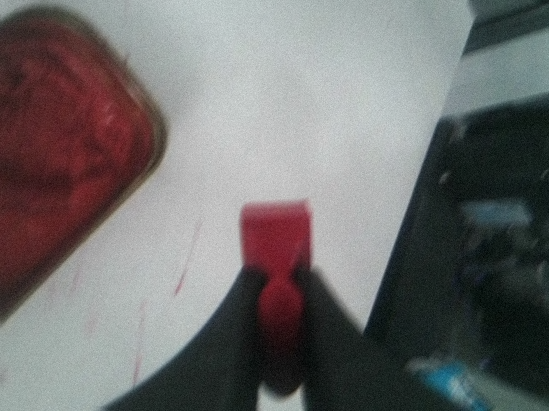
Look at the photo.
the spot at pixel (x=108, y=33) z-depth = 21.2 cm
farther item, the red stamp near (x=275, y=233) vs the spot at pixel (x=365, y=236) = The spot at pixel (x=365, y=236)
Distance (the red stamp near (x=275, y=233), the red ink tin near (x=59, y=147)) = 12.1 cm
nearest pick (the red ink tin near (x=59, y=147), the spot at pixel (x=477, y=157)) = The red ink tin near (x=59, y=147)
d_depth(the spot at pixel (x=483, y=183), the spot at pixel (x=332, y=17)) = 6.7 cm
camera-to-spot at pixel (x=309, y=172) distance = 31.3 cm
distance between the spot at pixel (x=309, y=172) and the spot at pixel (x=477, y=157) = 21.0 cm
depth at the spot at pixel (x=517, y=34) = 91.1 cm
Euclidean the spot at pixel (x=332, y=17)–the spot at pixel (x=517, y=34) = 75.2 cm
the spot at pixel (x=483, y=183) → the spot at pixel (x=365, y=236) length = 15.3 cm
